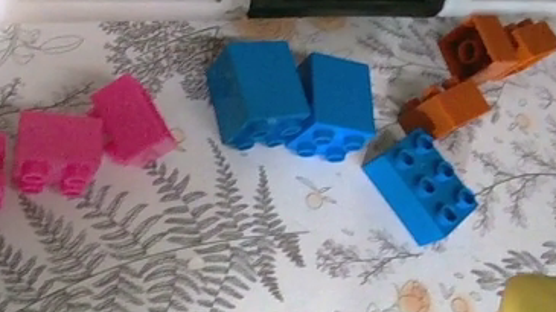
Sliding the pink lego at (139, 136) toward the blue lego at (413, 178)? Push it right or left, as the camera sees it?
Right.

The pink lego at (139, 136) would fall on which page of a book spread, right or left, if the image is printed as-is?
Left.

